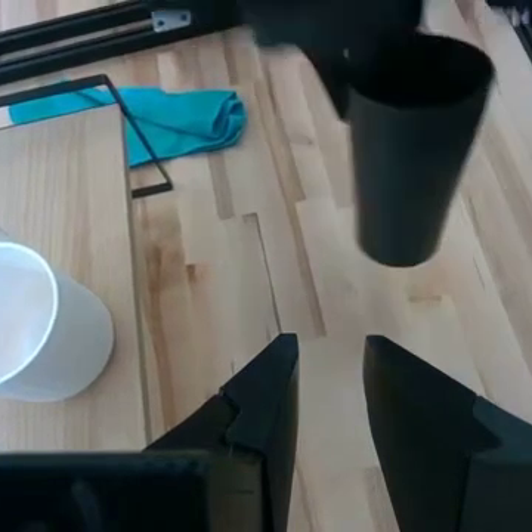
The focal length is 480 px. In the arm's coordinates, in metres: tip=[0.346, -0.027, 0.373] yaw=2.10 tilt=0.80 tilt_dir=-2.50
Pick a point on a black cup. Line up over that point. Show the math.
Black cup: at (423, 74)
Where the gripper would land: (344, 464)
Offset right in the picture ~ 0.055 m
Offset up in the picture ~ 0.182 m
Picture right, in the arm's axes = (cos(yaw), sin(yaw)) = (cos(2.10), sin(2.10)) = (-0.505, 0.863)
Picture up, in the arm's axes = (-sin(yaw), cos(yaw)) = (-0.863, -0.505)
Move = offset right * picture right + offset up * picture up = 0.055 * (-0.505, 0.863) + 0.182 * (-0.863, -0.505) = (-0.185, -0.044) m
New position = tip + move = (0.346, -0.027) + (-0.185, -0.044) = (0.161, -0.071) m
Distance to move = sqrt((-0.185)**2 + (-0.044)**2) = 0.190 m
Lined up to begin with (within 0.02 m)? 0.190 >= 0.02, so no
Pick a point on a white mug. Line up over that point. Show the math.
White mug: at (12, 325)
Where the gripper would land: (344, 464)
Offset right in the picture ~ -0.211 m
Offset up in the picture ~ 0.071 m
Picture right, in the arm's axes = (cos(yaw), sin(yaw)) = (cos(2.10), sin(2.10)) = (-0.505, 0.863)
Picture up, in the arm's axes = (-sin(yaw), cos(yaw)) = (-0.863, -0.505)
Move = offset right * picture right + offset up * picture up = -0.211 * (-0.505, 0.863) + 0.071 * (-0.863, -0.505) = (0.045, -0.218) m
New position = tip + move = (0.346, -0.027) + (0.045, -0.218) = (0.391, -0.245) m
Distance to move = sqrt(0.045**2 + (-0.218)**2) = 0.223 m
Lined up to begin with (within 0.02 m)? 0.223 >= 0.02, so no
